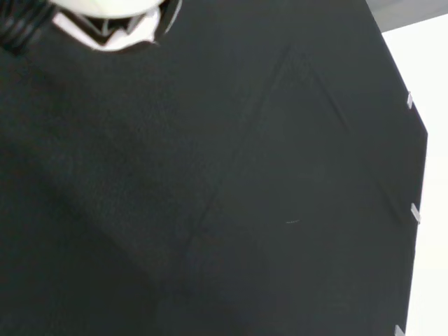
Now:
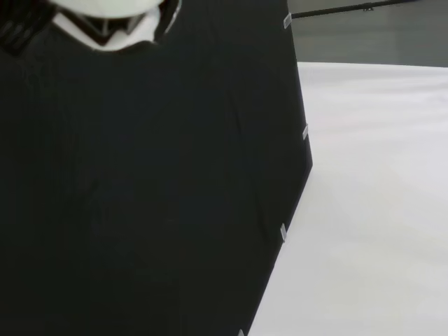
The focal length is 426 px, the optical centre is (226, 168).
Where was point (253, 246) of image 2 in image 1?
[386, 234]
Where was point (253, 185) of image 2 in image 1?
[367, 169]
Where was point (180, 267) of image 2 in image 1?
[313, 268]
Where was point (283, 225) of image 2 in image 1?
[412, 205]
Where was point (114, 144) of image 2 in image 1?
[215, 158]
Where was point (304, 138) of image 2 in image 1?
[411, 107]
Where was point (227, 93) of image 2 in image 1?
[313, 81]
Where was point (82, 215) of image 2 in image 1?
[202, 233]
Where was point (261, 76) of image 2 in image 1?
[345, 54]
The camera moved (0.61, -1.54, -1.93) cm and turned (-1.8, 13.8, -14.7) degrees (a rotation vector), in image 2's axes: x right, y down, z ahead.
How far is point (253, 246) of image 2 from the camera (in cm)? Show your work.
Same point in image 1: (386, 234)
Lens distortion: small
Without the rotation = (386, 234) rotated by (1.8, -13.8, 14.7) degrees = (259, 241)
Parallax in x = 259 − 253 = 6 px, too small to triangulate
Depth ≈ 82.2 cm
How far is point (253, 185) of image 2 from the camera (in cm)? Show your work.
Same point in image 1: (367, 169)
Lens distortion: small
Without the rotation = (367, 169) rotated by (1.8, -13.8, 14.7) degrees = (258, 177)
Parallax in y = 177 − 185 = -8 px, too small to triangulate
Depth ≈ 80.0 cm
